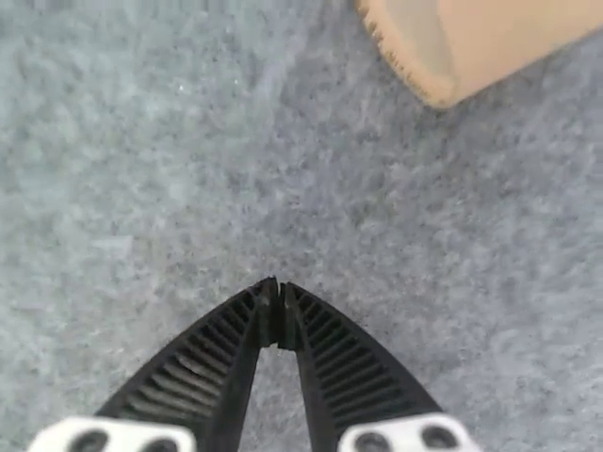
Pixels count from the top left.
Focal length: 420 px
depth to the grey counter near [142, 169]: 5 inches
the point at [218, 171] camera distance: 5 inches
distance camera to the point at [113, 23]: 4 inches
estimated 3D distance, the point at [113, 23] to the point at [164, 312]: 3 inches
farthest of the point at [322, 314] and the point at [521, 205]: the point at [521, 205]
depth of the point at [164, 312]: 5 inches
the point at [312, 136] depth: 5 inches
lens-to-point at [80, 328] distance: 5 inches
